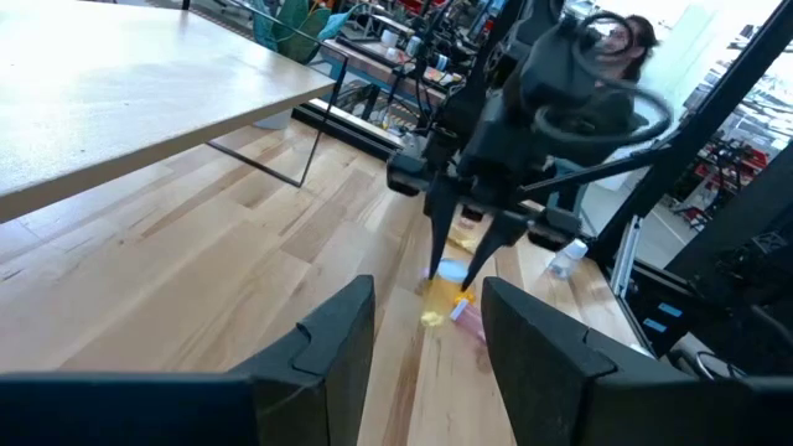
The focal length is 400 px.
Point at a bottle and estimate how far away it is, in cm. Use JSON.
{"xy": [563, 265], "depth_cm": 63.4}
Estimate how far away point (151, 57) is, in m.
0.296
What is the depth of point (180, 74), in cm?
29.1
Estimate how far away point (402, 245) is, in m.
0.518
